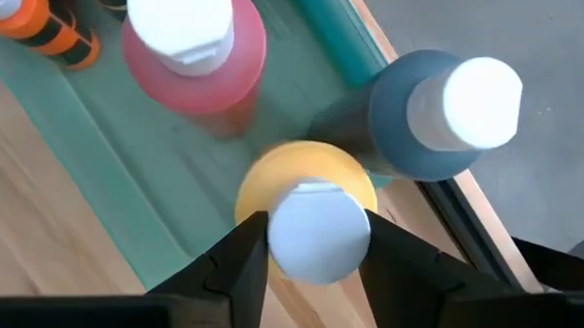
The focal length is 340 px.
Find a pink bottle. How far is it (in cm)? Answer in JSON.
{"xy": [193, 34], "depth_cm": 8.8}
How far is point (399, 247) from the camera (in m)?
0.076
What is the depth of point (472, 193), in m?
0.260
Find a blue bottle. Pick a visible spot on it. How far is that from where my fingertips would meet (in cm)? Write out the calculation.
Where the fingertips would meet: at (317, 221), depth ≈ 10.9 cm
Blue bottle: at (434, 112), depth ≈ 10.0 cm
Forward = object depth − fingertip depth = 10.0 − 10.9 = -0.9 cm
Right of the fingertips ≈ 3.4 cm
Down from the fingertips ≈ -3.4 cm
Distance = √(forward² + right² + down²) = √((-0.9)² + 3.4² + (-3.4)²) = 4.9 cm
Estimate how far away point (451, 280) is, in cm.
6.1
